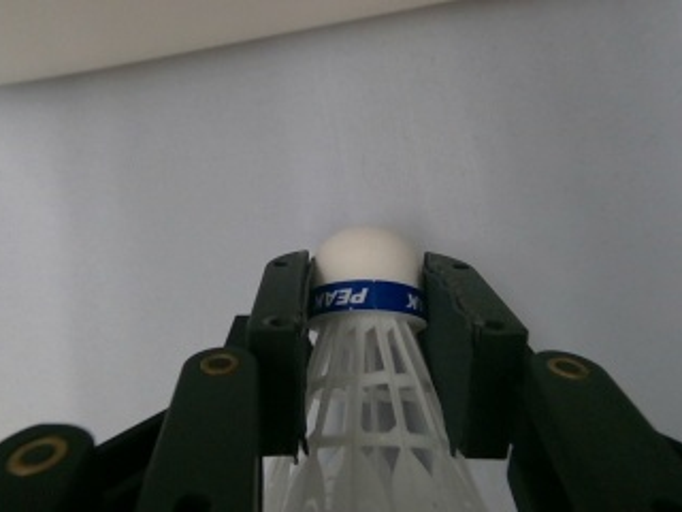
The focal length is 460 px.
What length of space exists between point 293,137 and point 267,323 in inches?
2.89

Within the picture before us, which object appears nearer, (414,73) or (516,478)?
(516,478)

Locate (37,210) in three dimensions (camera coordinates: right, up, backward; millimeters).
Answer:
(-91, 14, -133)

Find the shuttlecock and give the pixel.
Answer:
[365, 280]

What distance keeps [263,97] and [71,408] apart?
103 millimetres

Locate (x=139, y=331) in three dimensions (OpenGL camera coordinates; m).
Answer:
(-0.056, -0.021, -0.126)

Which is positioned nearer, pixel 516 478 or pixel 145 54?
pixel 516 478

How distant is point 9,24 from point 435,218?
113 mm

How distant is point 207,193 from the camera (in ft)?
0.431

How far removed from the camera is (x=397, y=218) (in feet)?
0.419

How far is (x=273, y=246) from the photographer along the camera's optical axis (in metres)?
0.128

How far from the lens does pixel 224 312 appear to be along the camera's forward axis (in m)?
0.126

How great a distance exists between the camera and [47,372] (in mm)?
126

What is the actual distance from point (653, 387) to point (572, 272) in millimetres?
34

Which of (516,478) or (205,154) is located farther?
(205,154)

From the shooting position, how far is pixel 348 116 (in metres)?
0.132

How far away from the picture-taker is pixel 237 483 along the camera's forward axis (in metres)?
0.047

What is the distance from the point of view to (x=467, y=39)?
134mm
